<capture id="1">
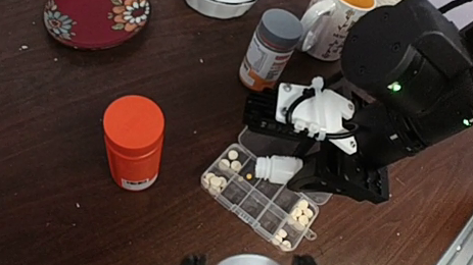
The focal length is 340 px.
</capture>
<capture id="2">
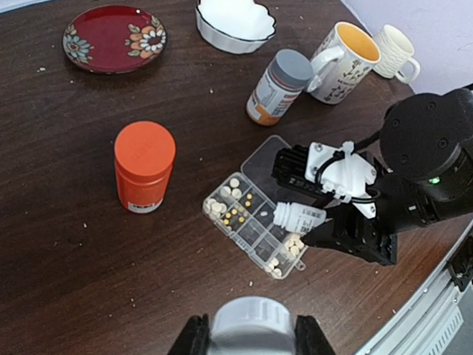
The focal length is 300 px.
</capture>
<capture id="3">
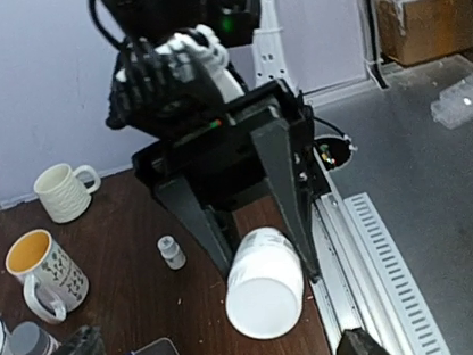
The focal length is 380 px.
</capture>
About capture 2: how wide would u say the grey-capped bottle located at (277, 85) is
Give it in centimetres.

Looks like 5.1 centimeters.

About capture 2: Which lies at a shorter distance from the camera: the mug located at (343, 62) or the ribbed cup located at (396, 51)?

Closer: the mug

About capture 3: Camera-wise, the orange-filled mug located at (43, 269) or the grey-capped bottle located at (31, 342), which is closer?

The grey-capped bottle is the nearer one.

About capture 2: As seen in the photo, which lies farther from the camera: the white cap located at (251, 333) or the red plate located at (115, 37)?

The red plate is the more distant one.

